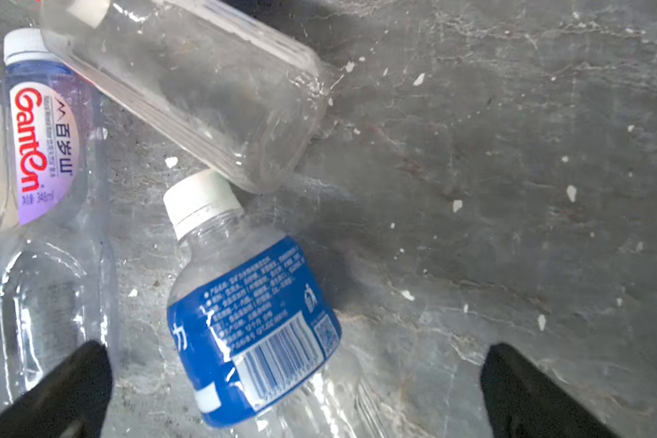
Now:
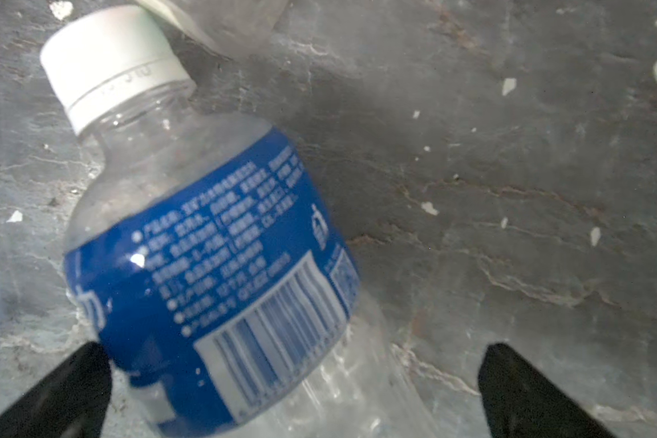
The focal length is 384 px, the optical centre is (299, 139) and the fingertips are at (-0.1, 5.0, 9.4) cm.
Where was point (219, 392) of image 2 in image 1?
[244, 389]
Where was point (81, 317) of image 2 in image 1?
[166, 367]
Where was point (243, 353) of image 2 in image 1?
[257, 365]
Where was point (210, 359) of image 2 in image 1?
[240, 367]
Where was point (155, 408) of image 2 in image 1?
[209, 401]
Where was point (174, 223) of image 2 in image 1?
[224, 288]
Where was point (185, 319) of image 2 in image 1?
[228, 342]
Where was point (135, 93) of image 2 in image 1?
[210, 217]
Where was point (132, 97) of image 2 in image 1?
[208, 219]
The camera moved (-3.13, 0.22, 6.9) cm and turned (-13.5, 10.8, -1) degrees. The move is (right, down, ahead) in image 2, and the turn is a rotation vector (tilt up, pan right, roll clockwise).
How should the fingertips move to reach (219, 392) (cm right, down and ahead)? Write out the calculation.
Match in image 1: (244, 389)
Lens distortion: small, but non-square pixels can throw off triangulation
Estimated depth ≈ 7.6 cm
Right of the camera ≈ -1.6 cm
Down from the camera ≈ 4.7 cm
Offset = (right, down, depth) - fingertips = (-1.6, 4.7, 7.6) - (-0.1, 5.0, 9.4) = (-1.5, -0.3, -1.8) cm
Between the fingers? maybe
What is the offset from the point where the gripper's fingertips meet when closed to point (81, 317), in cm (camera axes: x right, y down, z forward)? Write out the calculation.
Match in image 1: (166, 367)
Lens distortion: small, but non-square pixels can throw off triangulation
Estimated depth ≈ 14.4 cm
Right of the camera ≈ -8.2 cm
Down from the camera ≈ 6.2 cm
Offset = (right, down, depth) - fingertips = (-8.2, 6.2, 14.4) - (-0.1, 5.0, 9.4) = (-8.1, 1.2, 5.0) cm
Between the fingers? no
